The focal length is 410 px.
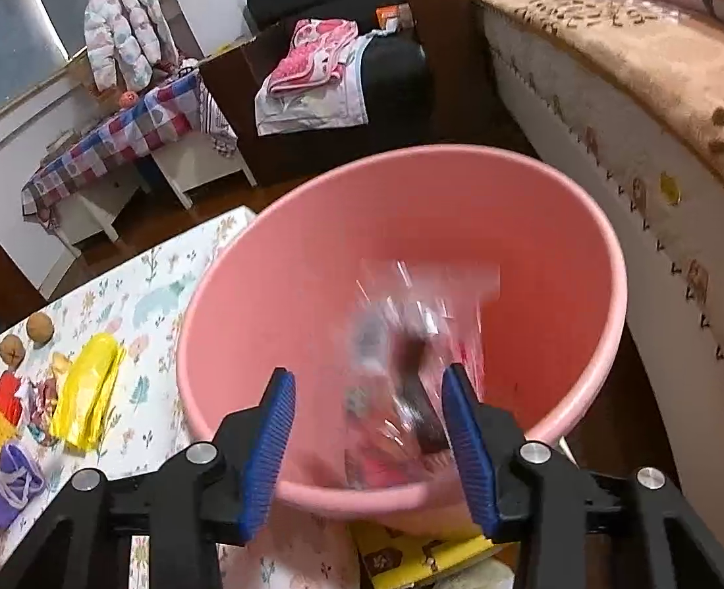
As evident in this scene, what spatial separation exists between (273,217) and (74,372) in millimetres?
187

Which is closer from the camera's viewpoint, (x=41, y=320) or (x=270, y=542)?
(x=270, y=542)

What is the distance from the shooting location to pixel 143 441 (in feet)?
0.69

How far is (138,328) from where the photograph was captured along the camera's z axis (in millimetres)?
292

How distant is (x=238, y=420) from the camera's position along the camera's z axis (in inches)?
3.73

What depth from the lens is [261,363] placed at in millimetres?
250

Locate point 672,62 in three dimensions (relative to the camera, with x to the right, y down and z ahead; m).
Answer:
(0.338, -0.246, 0.288)

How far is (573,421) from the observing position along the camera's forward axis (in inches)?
4.38

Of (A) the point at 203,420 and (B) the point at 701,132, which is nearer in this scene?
(A) the point at 203,420

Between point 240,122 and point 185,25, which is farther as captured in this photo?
point 185,25

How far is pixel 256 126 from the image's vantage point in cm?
124.1

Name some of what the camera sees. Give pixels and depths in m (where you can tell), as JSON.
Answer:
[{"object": "pink bin", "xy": [597, 240], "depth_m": 0.161}, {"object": "yellow foil bag", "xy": [89, 398], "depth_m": 0.230}, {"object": "clear crinkly wrapper", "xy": [406, 359]}]

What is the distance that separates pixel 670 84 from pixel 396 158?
1.000 ft

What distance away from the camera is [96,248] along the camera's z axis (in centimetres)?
181.8

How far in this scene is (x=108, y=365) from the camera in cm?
25.9

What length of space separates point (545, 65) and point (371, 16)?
38.15 inches

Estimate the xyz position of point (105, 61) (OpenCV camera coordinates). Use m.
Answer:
(-1.086, -0.955, 1.237)

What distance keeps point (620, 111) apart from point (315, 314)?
17.43 inches
